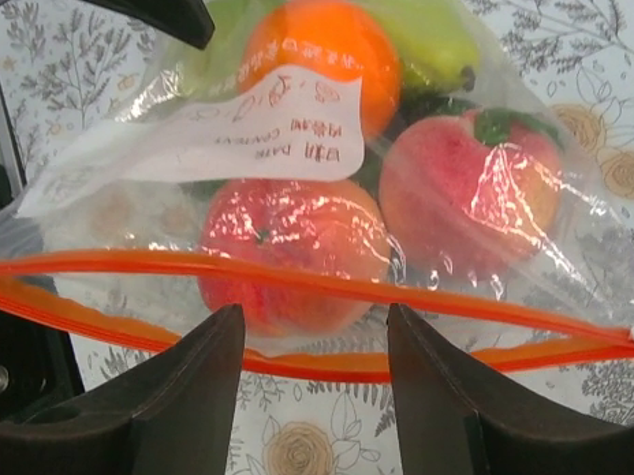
Would a right-to-left scan of this photo reach the red fruit at pixel (469, 205) before the orange fruit at pixel (325, 34)? -> Yes.
Which way, right or left, should the red fruit at pixel (469, 205) be pushed, as seen from the camera, to bring it to the middle of the picture? -> Left.
